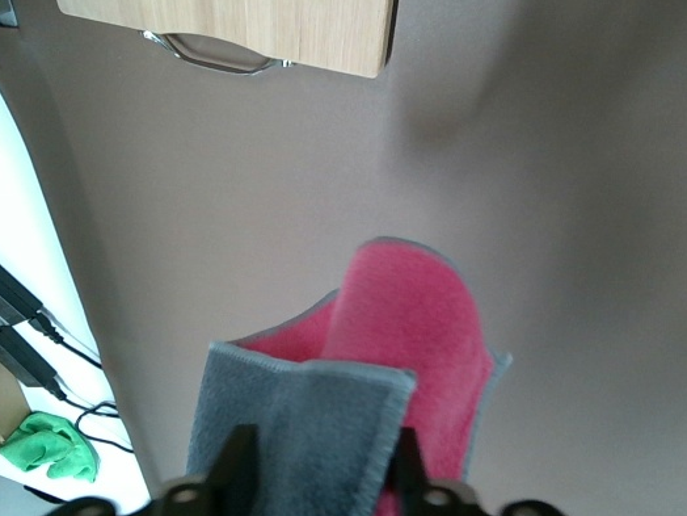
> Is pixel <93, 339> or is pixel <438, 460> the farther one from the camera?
pixel <93, 339>
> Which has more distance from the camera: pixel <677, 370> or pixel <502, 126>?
pixel <677, 370>
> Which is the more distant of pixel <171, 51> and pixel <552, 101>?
pixel <171, 51>
